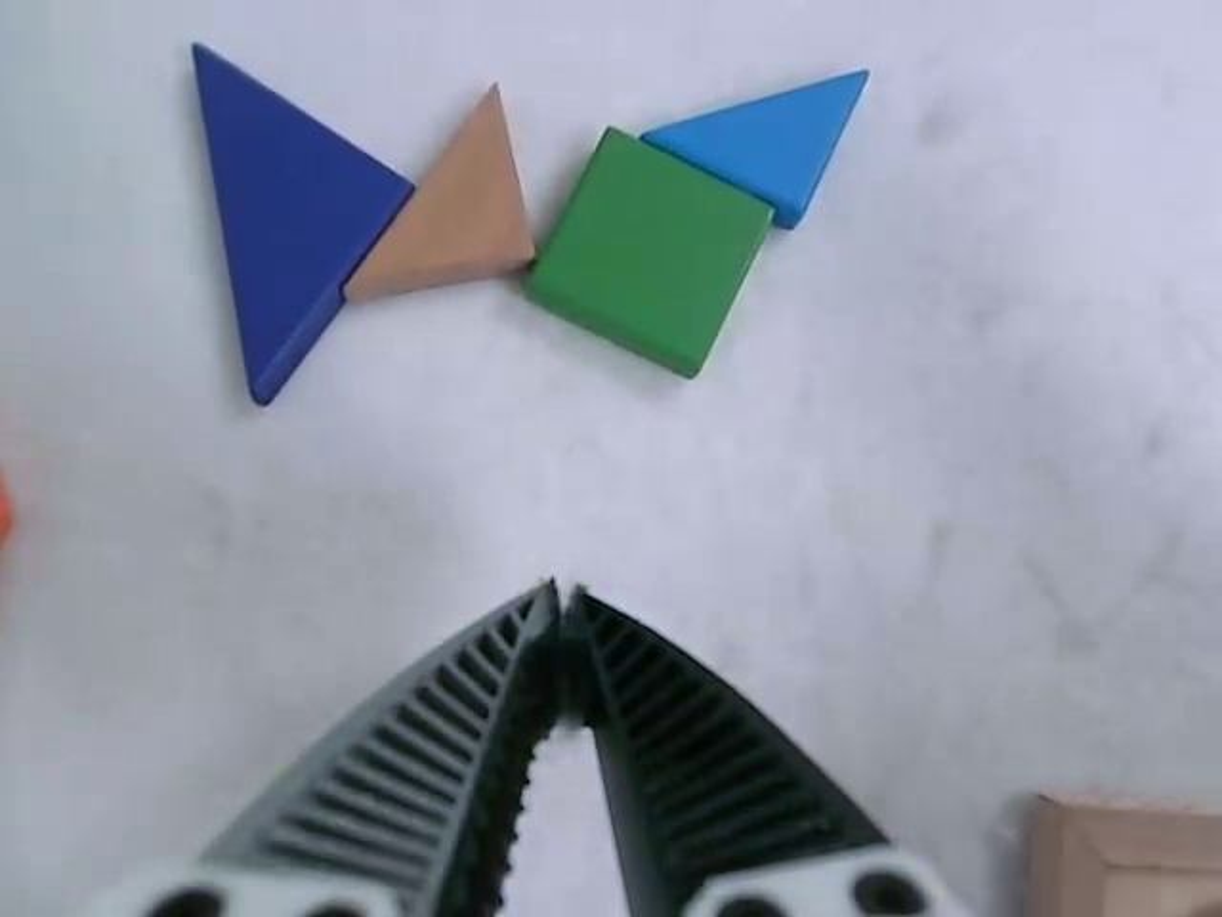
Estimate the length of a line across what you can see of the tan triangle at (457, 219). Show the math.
Physical size ≈ 2.5 cm
Edge pixels: (415, 188), (522, 266)
Size in pixels = √((522 − 415)² + (266 − 188)²) = 132 px
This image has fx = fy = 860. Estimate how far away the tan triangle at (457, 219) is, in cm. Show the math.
Depth = focal length × physical size / size in pixels = 860 × 2.5 / 132 = 16.3 cm
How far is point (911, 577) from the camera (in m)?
0.166
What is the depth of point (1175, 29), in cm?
18.7
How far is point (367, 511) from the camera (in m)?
0.160
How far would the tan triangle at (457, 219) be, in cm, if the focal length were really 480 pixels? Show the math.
Depth = focal length × physical size / size in pixels = 480 × 2.5 / 132 = 9.1 cm
